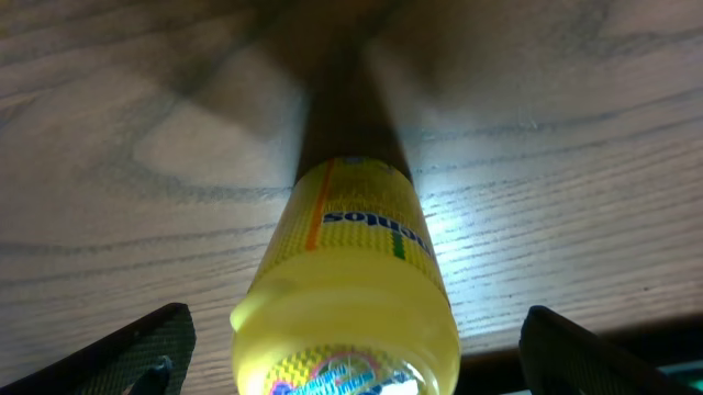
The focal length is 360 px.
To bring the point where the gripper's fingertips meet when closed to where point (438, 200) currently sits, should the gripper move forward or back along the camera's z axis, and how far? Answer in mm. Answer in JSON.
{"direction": "forward", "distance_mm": 63}

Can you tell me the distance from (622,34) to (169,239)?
8.17 inches

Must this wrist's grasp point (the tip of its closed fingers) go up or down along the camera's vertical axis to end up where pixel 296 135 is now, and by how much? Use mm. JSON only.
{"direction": "up", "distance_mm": 59}

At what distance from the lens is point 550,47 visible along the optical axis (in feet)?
0.426

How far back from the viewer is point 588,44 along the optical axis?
0.423 feet

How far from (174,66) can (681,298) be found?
26.0 centimetres

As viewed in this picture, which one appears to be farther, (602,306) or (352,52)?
(602,306)

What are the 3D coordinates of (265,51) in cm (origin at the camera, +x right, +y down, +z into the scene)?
(-3.3, -5.5, 13.3)

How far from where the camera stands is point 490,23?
0.416 ft

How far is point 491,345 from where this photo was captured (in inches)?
7.74

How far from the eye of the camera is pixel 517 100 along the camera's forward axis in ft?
0.454

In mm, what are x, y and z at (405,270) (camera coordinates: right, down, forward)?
(12, 17, 82)

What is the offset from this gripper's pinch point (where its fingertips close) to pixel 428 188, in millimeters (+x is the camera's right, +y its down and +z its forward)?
(34, -38, 61)

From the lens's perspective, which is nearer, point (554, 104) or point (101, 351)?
point (101, 351)

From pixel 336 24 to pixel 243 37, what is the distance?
0.035 meters

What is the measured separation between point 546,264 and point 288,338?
14.6 cm

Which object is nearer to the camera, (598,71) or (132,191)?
(598,71)

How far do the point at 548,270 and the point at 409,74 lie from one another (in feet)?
0.386

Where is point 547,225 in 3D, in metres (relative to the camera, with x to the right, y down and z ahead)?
(0.088, 0.013, 0.163)

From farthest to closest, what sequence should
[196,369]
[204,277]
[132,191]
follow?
[196,369] > [204,277] > [132,191]

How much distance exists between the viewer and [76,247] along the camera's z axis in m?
0.176

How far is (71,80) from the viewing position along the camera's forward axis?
0.460ft

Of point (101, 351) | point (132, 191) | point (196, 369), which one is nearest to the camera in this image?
point (101, 351)

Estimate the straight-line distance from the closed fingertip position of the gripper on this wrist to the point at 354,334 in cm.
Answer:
2.6

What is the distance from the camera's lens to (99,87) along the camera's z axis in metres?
0.141

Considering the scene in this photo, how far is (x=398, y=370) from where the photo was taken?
72 millimetres

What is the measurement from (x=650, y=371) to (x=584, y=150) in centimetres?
10.7
